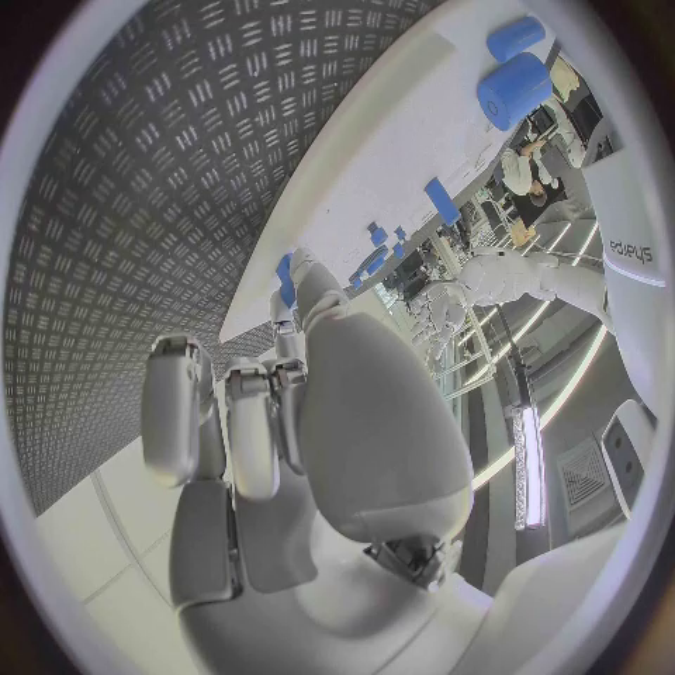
Q1. Of the spot at (366, 263) and the spot at (346, 258), which is a longer way from the camera?
(A) the spot at (346, 258)
(B) the spot at (366, 263)
A1. (B) the spot at (366, 263)

Q2. What distance separates the spot at (187, 242) from the camera?
(A) 2.6 inches
(B) 3.6 inches
A2. (A) 2.6 inches

Q3. Measure how far the spot at (336, 265) and the spot at (187, 242) are from each other.
(A) 10.8 inches
(B) 6.6 inches
A3. (B) 6.6 inches

Q4. How far off is the spot at (336, 265) from whoever took this picture?
(A) 8.4 inches
(B) 17.4 inches
(C) 74.1 inches
(D) 35.9 inches
A4. (A) 8.4 inches

Q5. Which one is more distant from the lens: the spot at (407, 288) or the spot at (296, 176)?
(A) the spot at (296, 176)
(B) the spot at (407, 288)
A5. (B) the spot at (407, 288)

